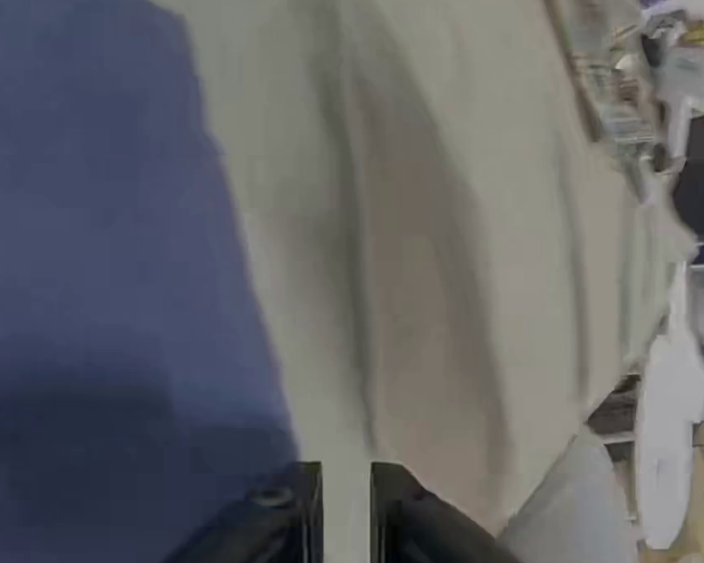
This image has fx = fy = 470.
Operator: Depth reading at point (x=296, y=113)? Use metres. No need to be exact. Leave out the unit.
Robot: 0.18
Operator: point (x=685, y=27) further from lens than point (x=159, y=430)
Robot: yes
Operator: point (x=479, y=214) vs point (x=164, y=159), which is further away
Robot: point (x=479, y=214)
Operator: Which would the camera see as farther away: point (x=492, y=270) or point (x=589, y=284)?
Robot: point (x=589, y=284)
